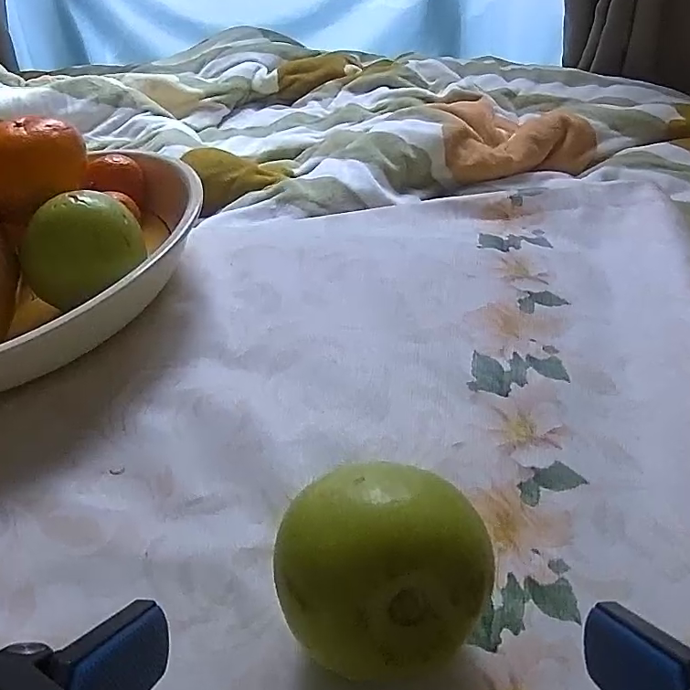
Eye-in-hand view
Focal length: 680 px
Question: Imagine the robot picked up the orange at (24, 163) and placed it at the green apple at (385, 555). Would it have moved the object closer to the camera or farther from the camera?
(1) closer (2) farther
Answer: (1)

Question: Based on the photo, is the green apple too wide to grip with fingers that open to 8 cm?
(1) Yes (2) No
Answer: (2)

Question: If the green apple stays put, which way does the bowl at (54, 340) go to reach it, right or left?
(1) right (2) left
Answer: (1)

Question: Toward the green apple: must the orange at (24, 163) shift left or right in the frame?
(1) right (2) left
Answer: (1)

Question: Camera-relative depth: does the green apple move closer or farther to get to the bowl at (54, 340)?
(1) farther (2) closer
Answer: (1)

